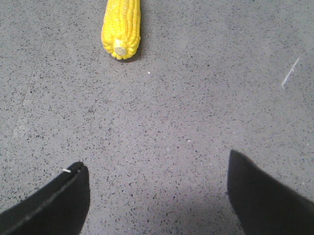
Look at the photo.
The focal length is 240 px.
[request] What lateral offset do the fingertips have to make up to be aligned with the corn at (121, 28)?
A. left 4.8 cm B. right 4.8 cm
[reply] A
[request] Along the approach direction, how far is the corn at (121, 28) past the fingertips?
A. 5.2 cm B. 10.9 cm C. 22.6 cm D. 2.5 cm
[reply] C
